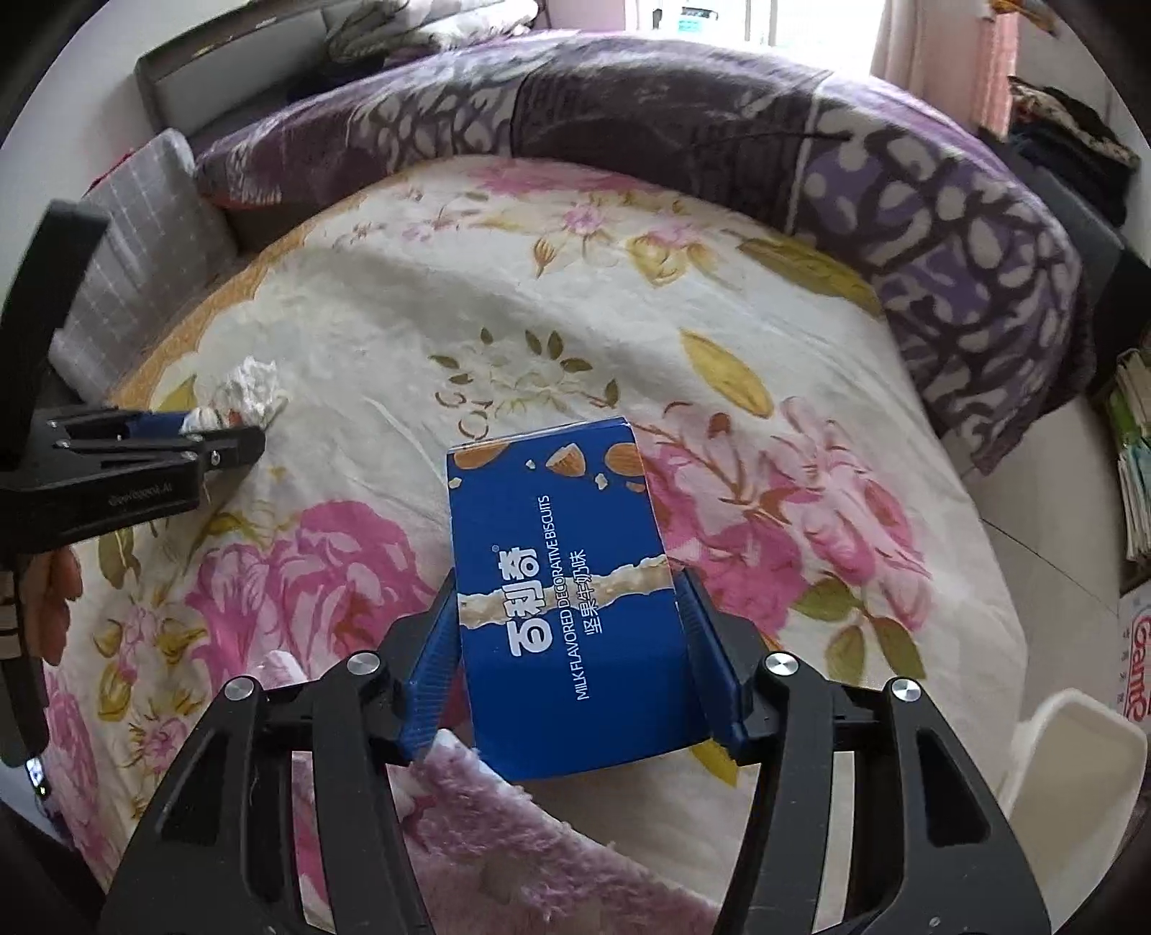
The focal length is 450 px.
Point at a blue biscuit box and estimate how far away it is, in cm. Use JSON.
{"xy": [577, 670], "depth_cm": 9.4}
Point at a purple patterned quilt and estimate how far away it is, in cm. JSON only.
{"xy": [857, 170], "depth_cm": 21.8}
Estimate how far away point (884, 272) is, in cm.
24.8
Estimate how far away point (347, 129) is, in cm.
40.6
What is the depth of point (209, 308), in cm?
26.7
